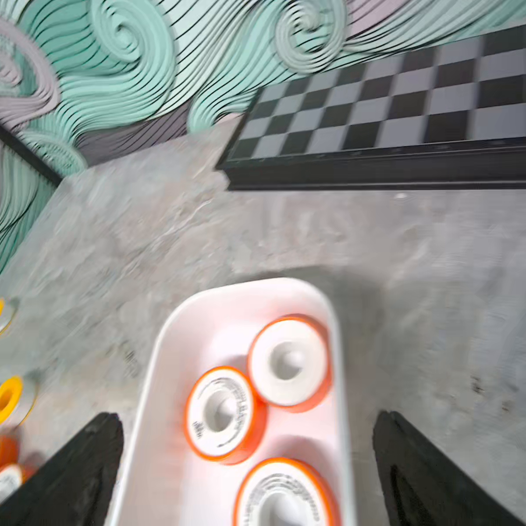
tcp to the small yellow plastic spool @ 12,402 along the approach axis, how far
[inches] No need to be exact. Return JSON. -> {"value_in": 8}
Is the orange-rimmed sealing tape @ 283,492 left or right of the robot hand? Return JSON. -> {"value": "right"}
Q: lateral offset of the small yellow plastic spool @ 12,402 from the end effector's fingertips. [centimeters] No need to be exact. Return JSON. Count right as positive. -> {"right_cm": -30}
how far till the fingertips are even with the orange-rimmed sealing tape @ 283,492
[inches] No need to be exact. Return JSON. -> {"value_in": 2}
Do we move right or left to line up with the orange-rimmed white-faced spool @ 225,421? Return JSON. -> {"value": "left"}
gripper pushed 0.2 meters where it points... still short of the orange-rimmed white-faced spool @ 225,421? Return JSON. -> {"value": false}
